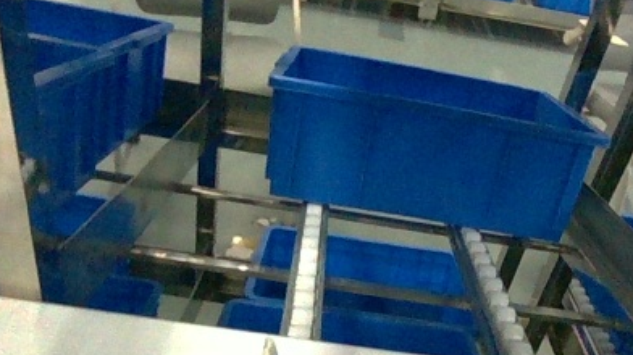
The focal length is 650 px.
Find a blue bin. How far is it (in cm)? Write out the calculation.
Location: (368, 134)
Edges: (271, 117), (582, 173)
Size in pixels = sqrt((582 - 271)^2 + (173 - 117)^2) = 316 px
True size: about 44.0 cm
Depth = focal length * true size / size in pixels = 650 * 44.0 / 316 = 90.5 cm
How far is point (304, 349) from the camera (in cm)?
52.0
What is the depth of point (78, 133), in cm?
78.1
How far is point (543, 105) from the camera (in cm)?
111.8
